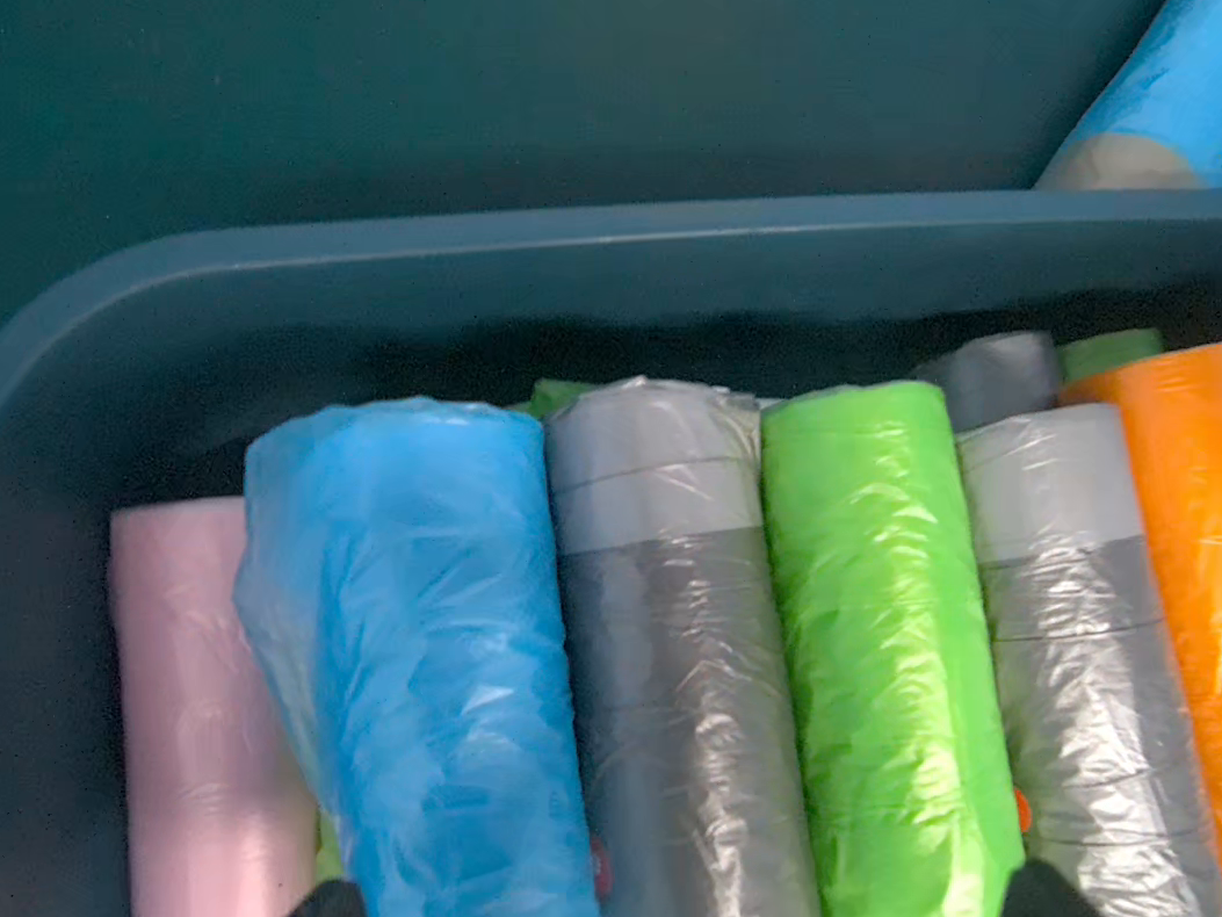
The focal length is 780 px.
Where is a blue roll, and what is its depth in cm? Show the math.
Location: (428, 684)
Opposite edges: (303, 767), (574, 735)
Apparent size = sqrt((574 - 303)**2 + (767 - 735)**2) = 273 px
True size ~ 4.5 cm
Depth = focal length * true size / apparent size = 780 * 4.5 / 273 = 12.9 cm
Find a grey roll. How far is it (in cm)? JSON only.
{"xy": [670, 658], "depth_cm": 14.4}
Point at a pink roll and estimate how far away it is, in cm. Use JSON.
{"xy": [188, 722], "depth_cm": 16.2}
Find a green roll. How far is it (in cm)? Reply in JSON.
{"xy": [875, 658], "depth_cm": 15.0}
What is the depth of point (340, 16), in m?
0.226
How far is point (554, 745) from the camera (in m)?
0.138
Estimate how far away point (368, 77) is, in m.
0.226
